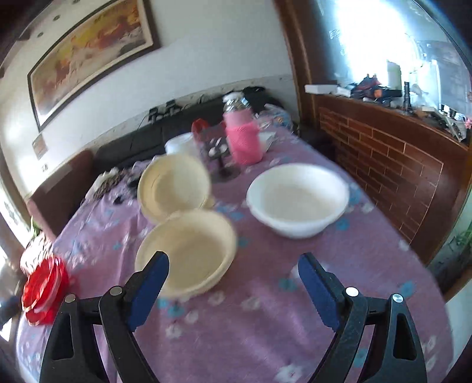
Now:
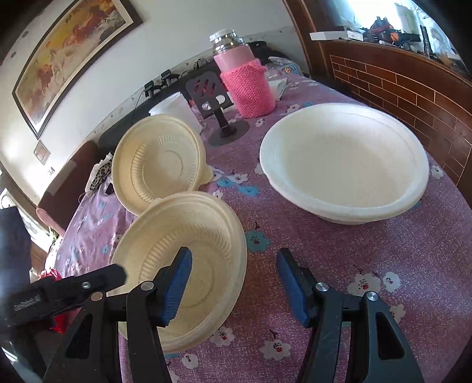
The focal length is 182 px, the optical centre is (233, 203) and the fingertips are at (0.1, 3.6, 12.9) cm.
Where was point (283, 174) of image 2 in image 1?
[261, 207]
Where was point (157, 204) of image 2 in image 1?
[177, 216]
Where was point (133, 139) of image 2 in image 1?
[156, 168]
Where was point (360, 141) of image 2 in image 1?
[313, 191]
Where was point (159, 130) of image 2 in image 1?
[177, 165]
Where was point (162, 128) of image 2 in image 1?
[180, 163]
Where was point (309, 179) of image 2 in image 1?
[276, 212]
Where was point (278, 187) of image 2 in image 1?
[256, 215]
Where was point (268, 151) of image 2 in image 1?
[252, 192]
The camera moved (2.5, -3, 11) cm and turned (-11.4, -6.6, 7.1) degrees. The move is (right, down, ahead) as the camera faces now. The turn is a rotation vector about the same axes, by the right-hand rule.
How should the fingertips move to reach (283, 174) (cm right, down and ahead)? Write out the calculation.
Same point in image 1: (261, 207)
Lens distortion: too large to triangulate
Estimated depth ≈ 14.3 cm
Right of the camera ≈ 4.2 cm
Down from the camera ≈ -2.4 cm
From the fingertips = (right, down, depth) - fingertips = (4.2, -2.4, 14.3) - (0.1, 3.6, 12.9) = (4.1, -6.0, 1.4) cm
Between the fingers? no
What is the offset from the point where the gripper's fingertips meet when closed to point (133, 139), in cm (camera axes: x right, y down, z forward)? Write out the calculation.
Same point in image 1: (156, 168)
Lens distortion: too large to triangulate
Estimated depth ≈ 23.0 cm
Right of the camera ≈ -15.0 cm
Down from the camera ≈ -9.6 cm
From the fingertips = (right, down, depth) - fingertips = (-15.0, -9.6, 23.0) - (0.1, 3.6, 12.9) = (-15.1, -13.2, 10.1) cm
Between the fingers? no
